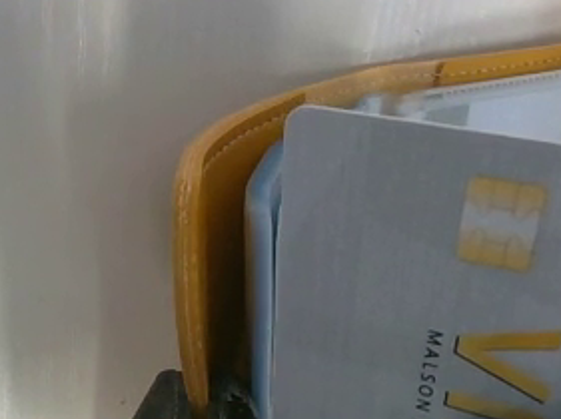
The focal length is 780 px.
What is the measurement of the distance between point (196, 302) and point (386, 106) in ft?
0.24

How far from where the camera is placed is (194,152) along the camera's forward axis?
0.12 metres

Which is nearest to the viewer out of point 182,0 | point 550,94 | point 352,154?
point 352,154

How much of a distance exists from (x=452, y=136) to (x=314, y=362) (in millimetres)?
40

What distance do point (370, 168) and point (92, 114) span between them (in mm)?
56

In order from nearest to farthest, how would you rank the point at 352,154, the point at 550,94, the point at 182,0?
the point at 352,154, the point at 182,0, the point at 550,94

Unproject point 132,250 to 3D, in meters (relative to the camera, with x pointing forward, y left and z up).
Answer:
(0.153, 0.030, -0.008)

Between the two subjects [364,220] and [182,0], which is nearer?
[364,220]

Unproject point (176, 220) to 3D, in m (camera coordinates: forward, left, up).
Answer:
(0.113, 0.015, -0.002)

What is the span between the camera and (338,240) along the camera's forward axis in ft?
0.37

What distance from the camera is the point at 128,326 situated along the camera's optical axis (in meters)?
0.16

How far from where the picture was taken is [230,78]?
0.15 metres

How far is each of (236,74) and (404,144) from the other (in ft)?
0.19

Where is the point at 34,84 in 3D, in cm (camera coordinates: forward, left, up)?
(13.1, 4.2, 2.1)

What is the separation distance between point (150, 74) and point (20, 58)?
0.080ft

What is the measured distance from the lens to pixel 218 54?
0.15 meters

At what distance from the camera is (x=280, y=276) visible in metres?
0.12

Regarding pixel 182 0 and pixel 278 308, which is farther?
pixel 182 0

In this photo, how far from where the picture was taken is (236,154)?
126 millimetres

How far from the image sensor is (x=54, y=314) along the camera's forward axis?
14.8cm

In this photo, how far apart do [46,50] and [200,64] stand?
30 millimetres

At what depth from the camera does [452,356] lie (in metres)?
0.11
